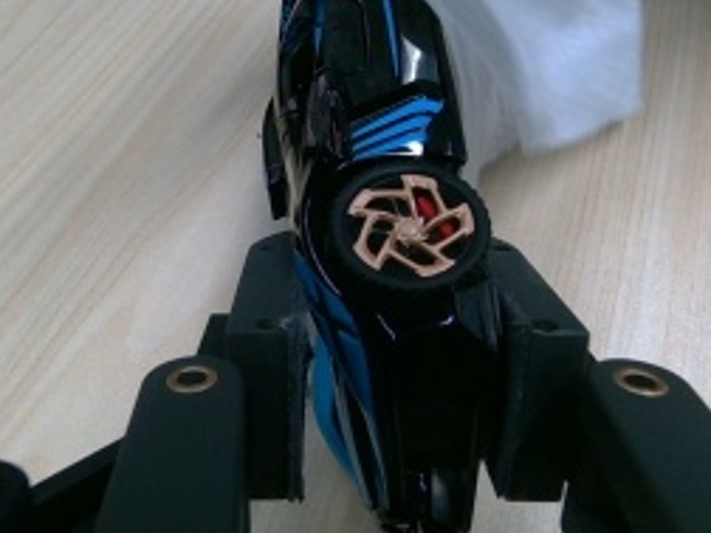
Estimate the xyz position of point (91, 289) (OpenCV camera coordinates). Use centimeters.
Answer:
(-6.9, 0.6, 15.7)

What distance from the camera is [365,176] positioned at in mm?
86

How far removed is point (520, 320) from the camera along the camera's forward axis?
0.076 meters

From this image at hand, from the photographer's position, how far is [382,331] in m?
0.080

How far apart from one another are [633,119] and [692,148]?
1.8 centimetres

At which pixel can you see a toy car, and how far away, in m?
[376,167], 0.088 m

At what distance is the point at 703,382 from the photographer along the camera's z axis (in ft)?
0.452

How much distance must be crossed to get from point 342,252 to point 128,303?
9.3 centimetres

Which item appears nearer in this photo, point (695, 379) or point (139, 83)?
point (695, 379)

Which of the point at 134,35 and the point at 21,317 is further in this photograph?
the point at 134,35

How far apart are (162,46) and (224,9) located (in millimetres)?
27

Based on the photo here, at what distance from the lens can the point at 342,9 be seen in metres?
0.098

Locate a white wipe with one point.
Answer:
(514,15)

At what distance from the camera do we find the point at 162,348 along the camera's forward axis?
147mm

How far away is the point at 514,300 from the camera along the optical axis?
8.1cm

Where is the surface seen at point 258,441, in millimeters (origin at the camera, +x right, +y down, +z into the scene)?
(-12, 22, 78)

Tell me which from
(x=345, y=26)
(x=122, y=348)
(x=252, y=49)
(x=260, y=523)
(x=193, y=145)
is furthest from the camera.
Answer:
(x=252, y=49)

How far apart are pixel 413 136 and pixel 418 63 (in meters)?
0.012

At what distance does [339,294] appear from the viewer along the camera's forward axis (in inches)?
3.22
